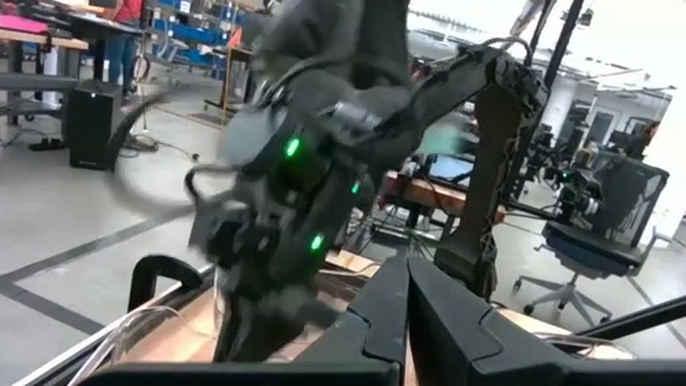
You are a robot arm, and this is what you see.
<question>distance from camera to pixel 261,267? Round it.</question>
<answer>The depth of pixel 261,267 is 32 centimetres.</answer>
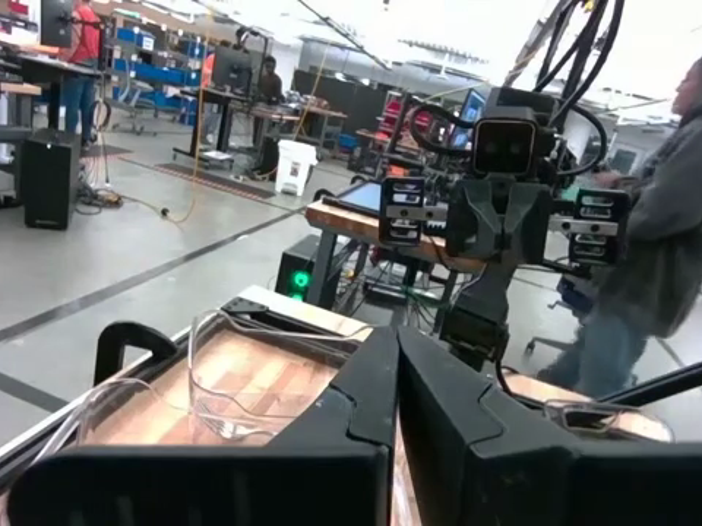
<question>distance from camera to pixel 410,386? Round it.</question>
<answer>The depth of pixel 410,386 is 9 centimetres.</answer>
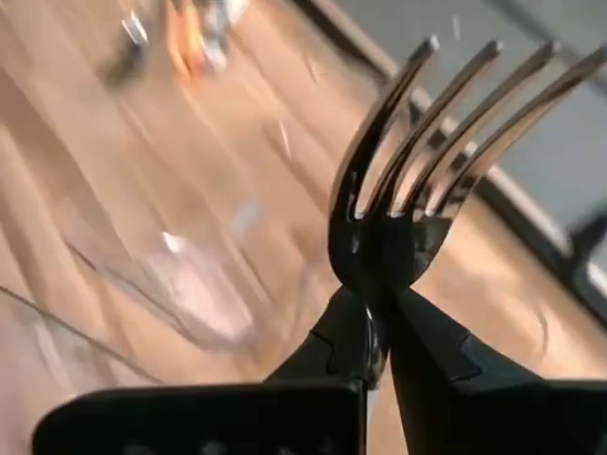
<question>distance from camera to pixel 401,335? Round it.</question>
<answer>The depth of pixel 401,335 is 8 centimetres.</answer>
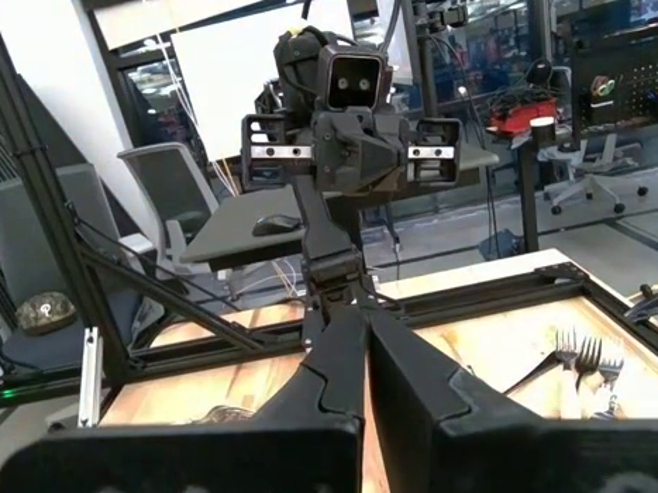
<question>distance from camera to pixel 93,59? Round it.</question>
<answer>The depth of pixel 93,59 is 320 centimetres.</answer>
